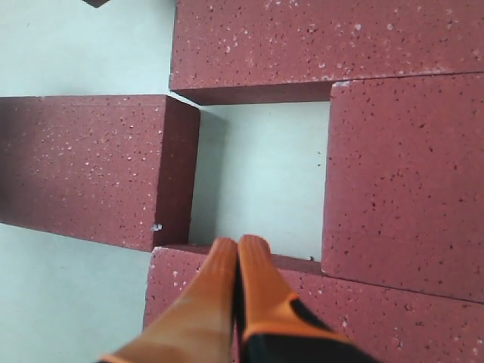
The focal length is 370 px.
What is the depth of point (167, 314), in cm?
7.4
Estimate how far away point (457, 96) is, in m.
0.204
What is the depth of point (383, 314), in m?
0.208
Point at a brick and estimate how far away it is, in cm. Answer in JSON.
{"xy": [98, 168], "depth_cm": 30.8}
